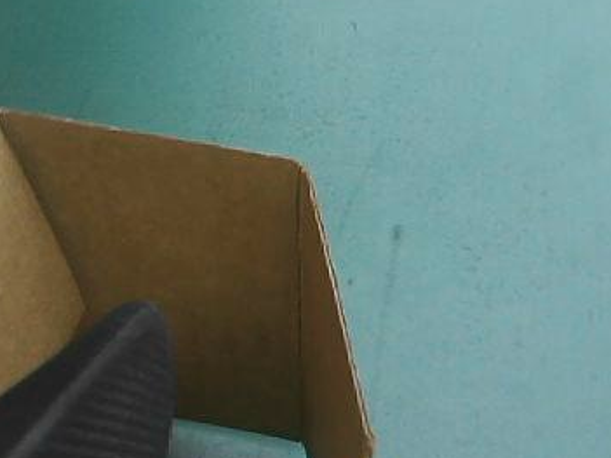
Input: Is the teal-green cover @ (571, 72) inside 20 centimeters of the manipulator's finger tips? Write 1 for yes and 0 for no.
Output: 0
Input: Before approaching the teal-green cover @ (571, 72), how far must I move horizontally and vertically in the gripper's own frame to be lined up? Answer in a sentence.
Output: To line the gripper up with the teal-green cover @ (571, 72) in its own frame, it should move 10.7 centimeters to the right and 8.2 centimeters down.
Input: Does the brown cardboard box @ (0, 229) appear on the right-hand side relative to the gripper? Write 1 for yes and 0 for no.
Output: 0
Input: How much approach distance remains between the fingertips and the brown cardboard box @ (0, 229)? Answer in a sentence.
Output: Projected onto the approach axis, the distance from the fingertips to the brown cardboard box @ (0, 229) comes to 17.5 centimeters.
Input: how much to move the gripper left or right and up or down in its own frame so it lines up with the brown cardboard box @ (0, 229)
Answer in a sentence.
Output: The alignment correction needed for the brown cardboard box @ (0, 229) in gripper coordinates is 14.4 centimeters to the left and 6.8 centimeters down.
